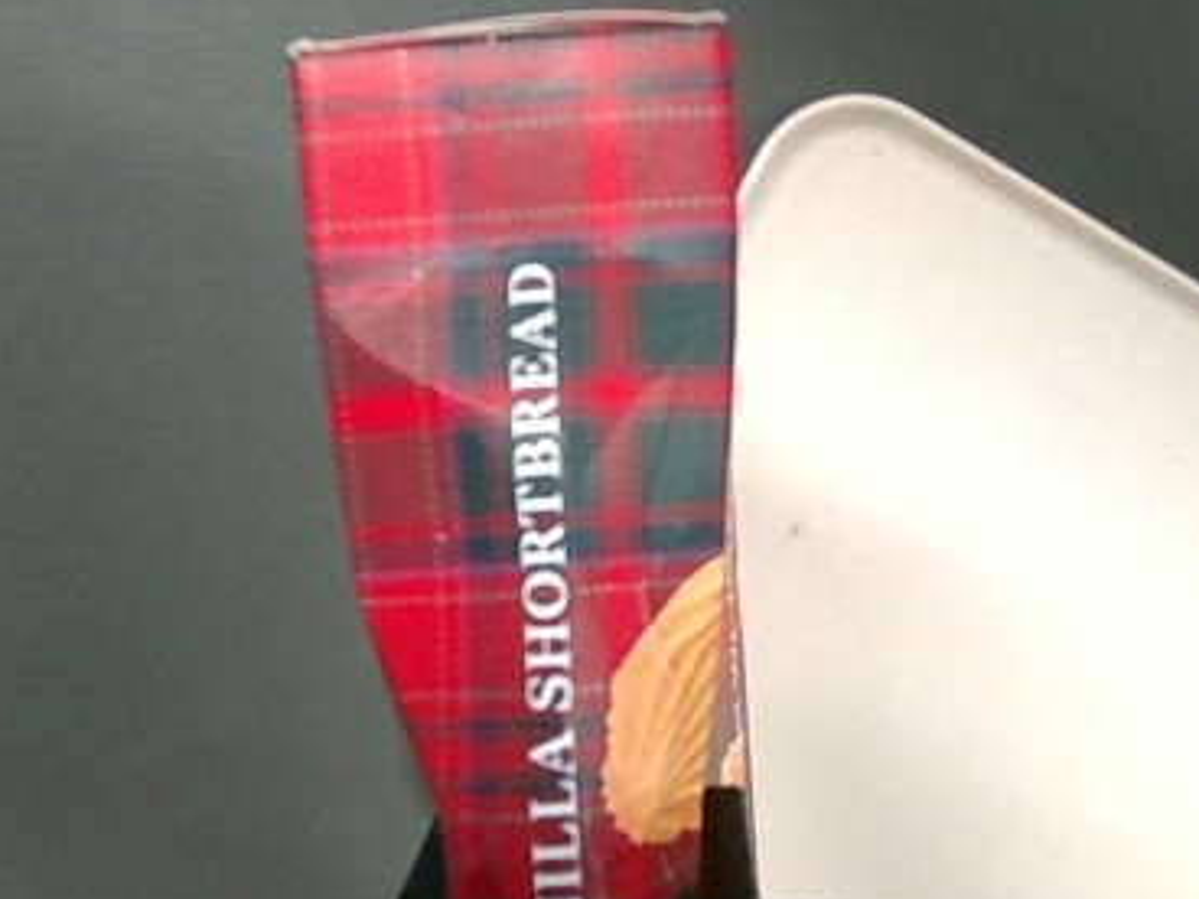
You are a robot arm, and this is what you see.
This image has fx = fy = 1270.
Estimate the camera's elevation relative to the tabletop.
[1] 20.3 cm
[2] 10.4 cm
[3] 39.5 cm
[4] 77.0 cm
3
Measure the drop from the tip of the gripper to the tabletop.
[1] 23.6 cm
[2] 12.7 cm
1
